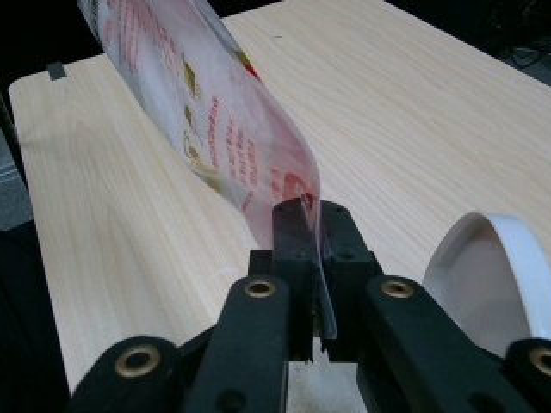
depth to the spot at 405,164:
38.7 centimetres
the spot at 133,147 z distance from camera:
42.0 centimetres
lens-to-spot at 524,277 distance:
10.7 centimetres
